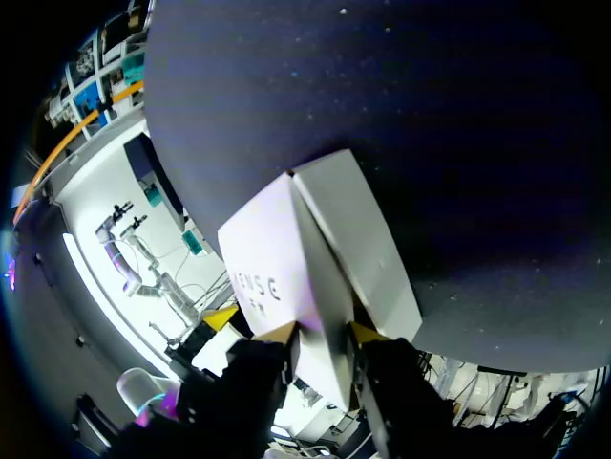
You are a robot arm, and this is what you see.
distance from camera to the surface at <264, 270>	5 inches
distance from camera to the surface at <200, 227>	23 inches
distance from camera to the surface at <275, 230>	4 inches
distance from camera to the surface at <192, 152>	10 inches
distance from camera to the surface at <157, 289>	43 inches
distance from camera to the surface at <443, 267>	4 inches
